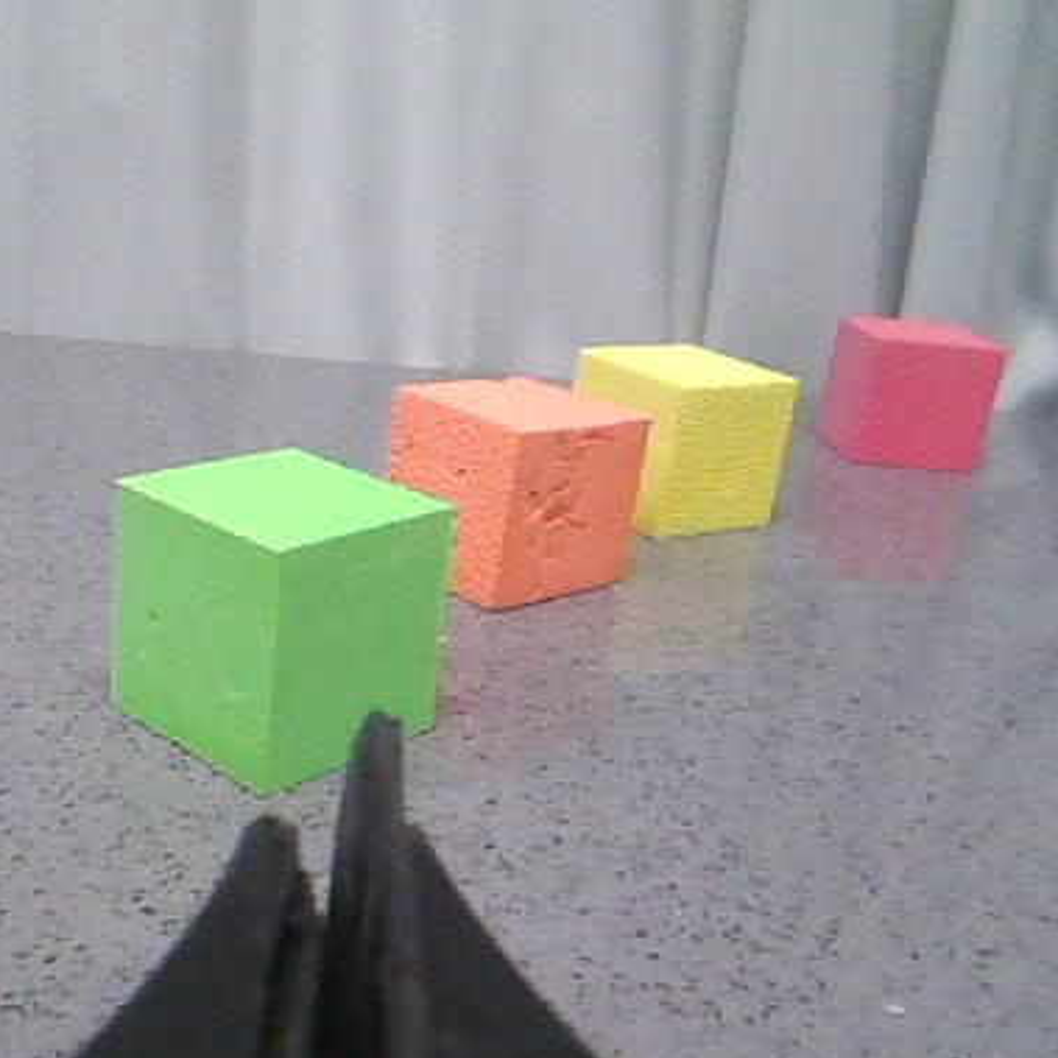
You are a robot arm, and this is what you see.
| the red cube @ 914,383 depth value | 63.7 centimetres |
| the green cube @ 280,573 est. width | 8.2 centimetres |
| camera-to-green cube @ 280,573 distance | 29.9 centimetres |
